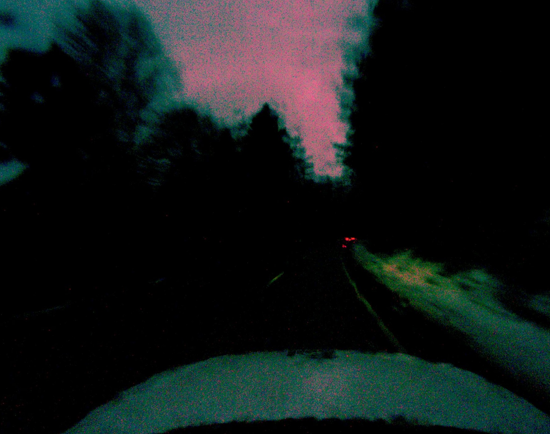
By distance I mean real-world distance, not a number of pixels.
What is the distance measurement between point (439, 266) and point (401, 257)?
16.4ft

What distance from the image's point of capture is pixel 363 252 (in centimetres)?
2590

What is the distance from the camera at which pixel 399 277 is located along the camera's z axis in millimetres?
10392

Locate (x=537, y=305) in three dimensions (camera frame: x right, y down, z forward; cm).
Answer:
(427, 140, 442)

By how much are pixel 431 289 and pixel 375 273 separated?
9.13 feet

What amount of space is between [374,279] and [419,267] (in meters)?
2.21

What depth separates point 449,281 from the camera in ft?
25.7

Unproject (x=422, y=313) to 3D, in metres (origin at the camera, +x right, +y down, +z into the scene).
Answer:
(2.73, 1.75, 5.27)

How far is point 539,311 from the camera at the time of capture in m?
4.35

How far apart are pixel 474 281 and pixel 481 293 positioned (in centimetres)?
60

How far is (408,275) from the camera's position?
1037 cm

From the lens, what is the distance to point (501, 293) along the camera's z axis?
555 cm

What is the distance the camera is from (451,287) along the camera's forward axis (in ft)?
24.4

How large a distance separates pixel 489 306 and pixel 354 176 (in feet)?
76.2

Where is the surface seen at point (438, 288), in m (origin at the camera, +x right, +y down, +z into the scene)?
(4.58, 1.94, 7.92)

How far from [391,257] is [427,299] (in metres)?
9.65

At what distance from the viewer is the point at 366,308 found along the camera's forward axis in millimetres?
6546

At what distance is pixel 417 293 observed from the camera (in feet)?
23.6
